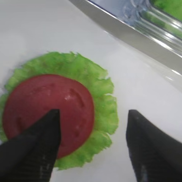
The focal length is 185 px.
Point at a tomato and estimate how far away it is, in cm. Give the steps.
Location: (45, 106)
Edges: (8, 97), (91, 129)
Span in the image = √((91 - 8)² + (129 - 97)²) = 89 px
Physical span ≈ 8.4 cm
Distance = focal length × physical span / span in the image = 185 × 8.4 / 89 = 17.5 cm
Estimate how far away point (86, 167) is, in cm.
20.7
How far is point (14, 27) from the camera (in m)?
0.199
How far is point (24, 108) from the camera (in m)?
0.170
